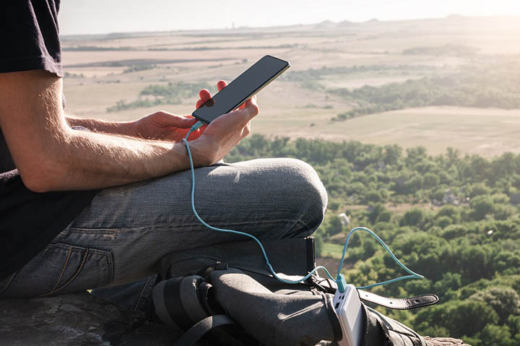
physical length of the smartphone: 6 inches.
